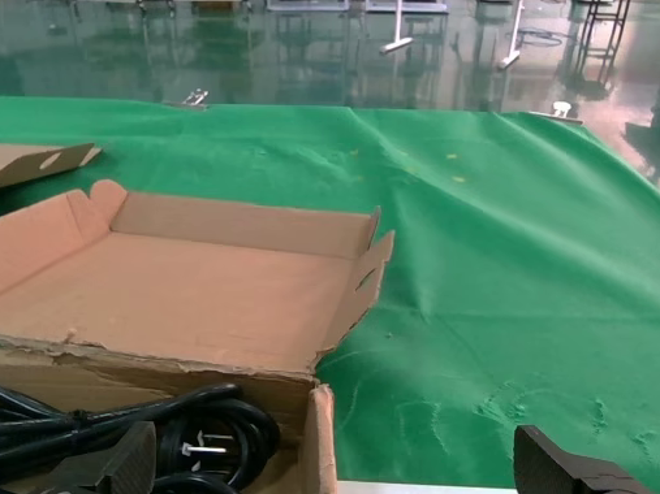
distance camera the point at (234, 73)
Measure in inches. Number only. 124.5
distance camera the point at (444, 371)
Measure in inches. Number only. 12.5
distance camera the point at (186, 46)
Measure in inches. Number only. 143.5
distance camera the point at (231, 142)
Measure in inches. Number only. 24.0
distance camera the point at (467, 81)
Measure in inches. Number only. 118.3
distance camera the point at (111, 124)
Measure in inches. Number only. 26.0
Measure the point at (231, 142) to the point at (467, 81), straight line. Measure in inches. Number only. 106.7
